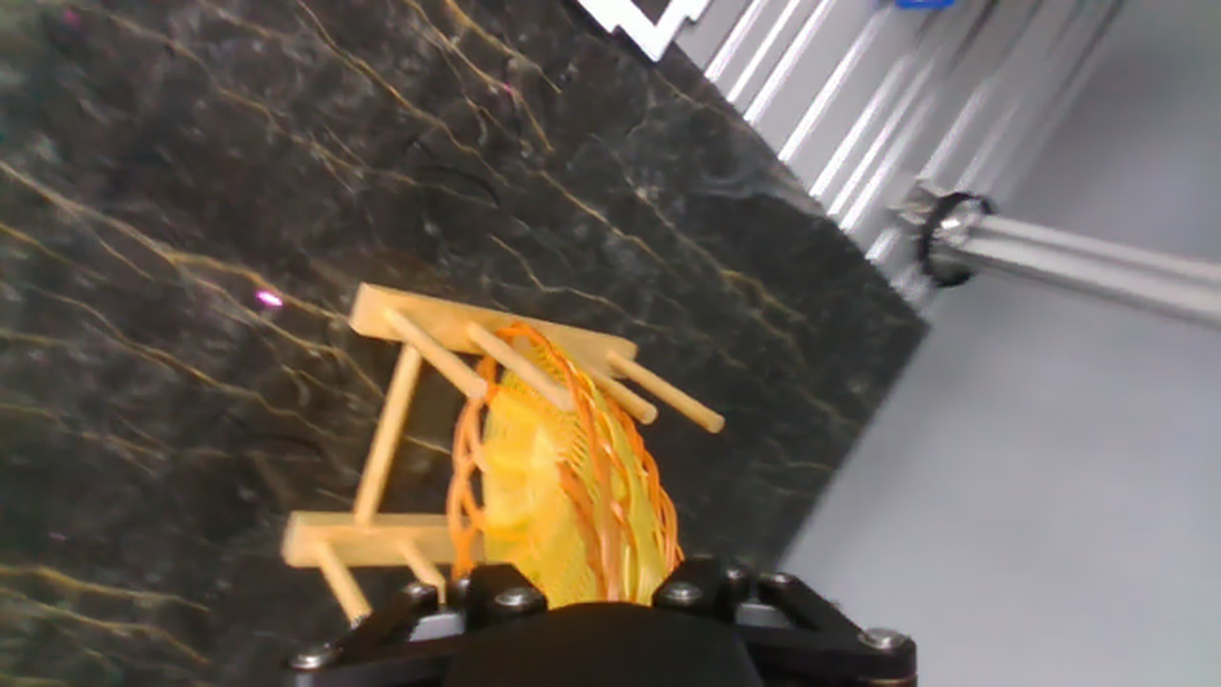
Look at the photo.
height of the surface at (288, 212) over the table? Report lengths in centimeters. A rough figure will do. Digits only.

0

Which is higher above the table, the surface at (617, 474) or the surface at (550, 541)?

surface at (617, 474)

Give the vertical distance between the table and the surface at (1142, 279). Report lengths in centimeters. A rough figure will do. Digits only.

15

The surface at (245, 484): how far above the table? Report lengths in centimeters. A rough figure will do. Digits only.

0

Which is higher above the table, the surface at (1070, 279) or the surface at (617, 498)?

surface at (617, 498)

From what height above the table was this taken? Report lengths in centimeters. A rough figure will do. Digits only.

38

